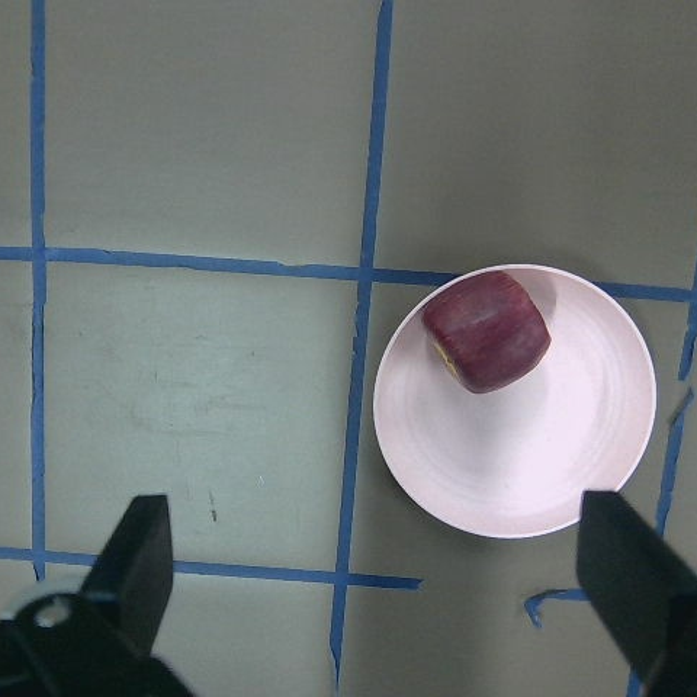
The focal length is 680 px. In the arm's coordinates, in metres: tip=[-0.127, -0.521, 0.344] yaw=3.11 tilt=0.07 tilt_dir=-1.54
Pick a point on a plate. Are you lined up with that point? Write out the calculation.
Plate: pixel (501, 463)
Going straight down, the gripper lands at: (352, 336)
Offset right in the picture: about 0.108 m
Offset up in the picture: about -0.098 m
Picture right, in the arm's axes = (cos(yaw), sin(yaw)) = (cos(3.11), sin(3.11)) = (-1.000, 0.032)
Picture up, in the arm's axes = (-sin(yaw), cos(yaw)) = (-0.032, -1.000)
Move = offset right * picture right + offset up * picture up = 0.108 * (-1.000, 0.032) + (-0.098) * (-0.032, -1.000) = (-0.105, 0.101) m
Target = tip + move = (-0.127, -0.521) + (-0.105, 0.101) = (-0.232, -0.420) m
Distance to move = sqrt((-0.105)^2 + 0.101^2) = 0.146 m
Lined up (within 0.02 m)? 0.146 >= 0.02, so no
